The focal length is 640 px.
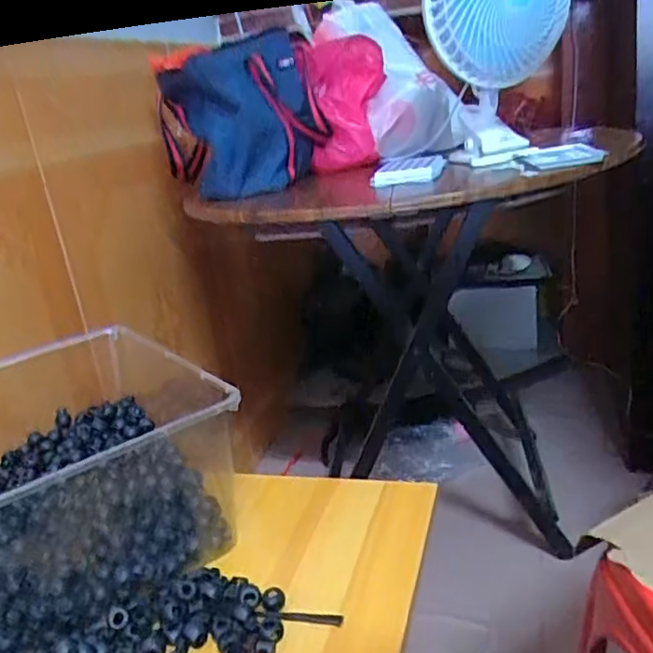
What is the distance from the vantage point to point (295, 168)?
1.01 metres

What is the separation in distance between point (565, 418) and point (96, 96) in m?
1.19

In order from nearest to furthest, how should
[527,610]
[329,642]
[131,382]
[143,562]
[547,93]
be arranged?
[329,642] → [143,562] → [131,382] → [527,610] → [547,93]

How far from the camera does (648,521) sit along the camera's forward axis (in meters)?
0.61

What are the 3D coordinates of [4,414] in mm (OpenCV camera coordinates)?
(-423, 116, 842)

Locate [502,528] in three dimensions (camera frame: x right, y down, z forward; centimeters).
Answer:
(34.8, 39.9, 126.8)

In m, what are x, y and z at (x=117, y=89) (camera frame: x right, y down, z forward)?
(-0.306, -0.346, 0.936)

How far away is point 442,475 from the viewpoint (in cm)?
150.5

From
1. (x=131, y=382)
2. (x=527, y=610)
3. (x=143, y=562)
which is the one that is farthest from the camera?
(x=527, y=610)

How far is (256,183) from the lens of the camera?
3.393ft

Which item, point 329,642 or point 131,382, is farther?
point 131,382

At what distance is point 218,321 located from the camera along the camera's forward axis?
1589mm

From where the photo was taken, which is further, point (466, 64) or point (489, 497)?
point (489, 497)

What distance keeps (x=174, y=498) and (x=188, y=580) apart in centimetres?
10.6

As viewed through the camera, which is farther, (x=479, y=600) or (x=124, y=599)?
(x=479, y=600)

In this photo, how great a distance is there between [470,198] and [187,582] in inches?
22.03

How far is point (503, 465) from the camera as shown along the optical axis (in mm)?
1136

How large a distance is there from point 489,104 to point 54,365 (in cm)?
72.0

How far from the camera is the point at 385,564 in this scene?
506 mm

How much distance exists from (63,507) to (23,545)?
5.5 cm

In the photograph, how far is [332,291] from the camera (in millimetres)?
1543

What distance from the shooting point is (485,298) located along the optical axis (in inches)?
71.85

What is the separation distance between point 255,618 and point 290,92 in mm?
788
